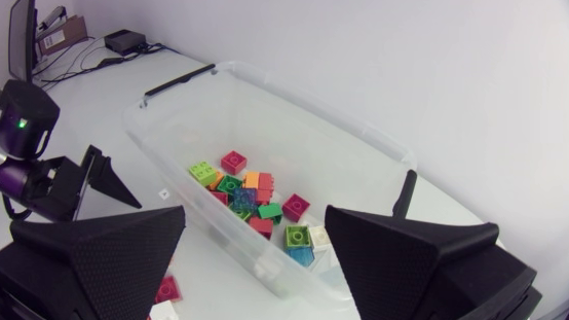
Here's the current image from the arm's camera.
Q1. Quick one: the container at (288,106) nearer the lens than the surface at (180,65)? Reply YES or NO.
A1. YES.

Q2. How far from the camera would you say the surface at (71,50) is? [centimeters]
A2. 72.8

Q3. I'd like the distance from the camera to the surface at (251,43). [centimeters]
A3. 54.9

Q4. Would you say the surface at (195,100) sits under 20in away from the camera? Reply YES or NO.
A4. YES.

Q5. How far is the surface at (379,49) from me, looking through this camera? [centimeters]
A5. 39.6

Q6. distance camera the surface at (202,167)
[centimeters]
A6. 33.9

